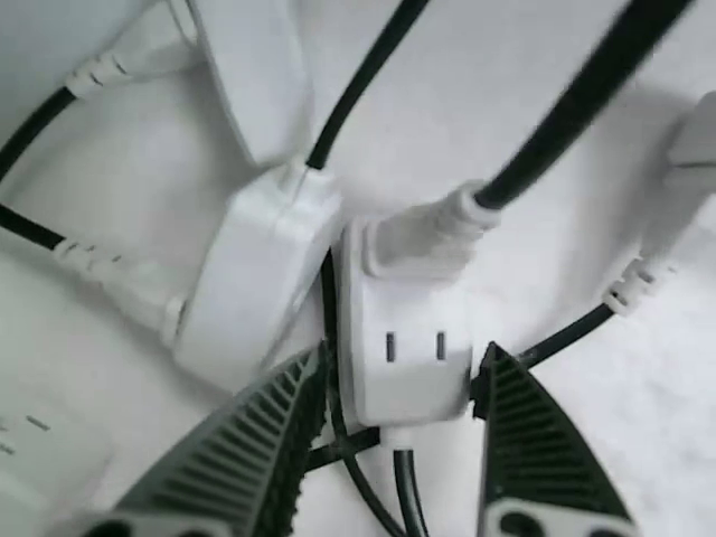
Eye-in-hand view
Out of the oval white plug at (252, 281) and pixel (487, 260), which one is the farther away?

pixel (487, 260)

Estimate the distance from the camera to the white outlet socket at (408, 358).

about 12.0 centimetres

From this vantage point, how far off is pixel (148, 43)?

about 12.7 centimetres

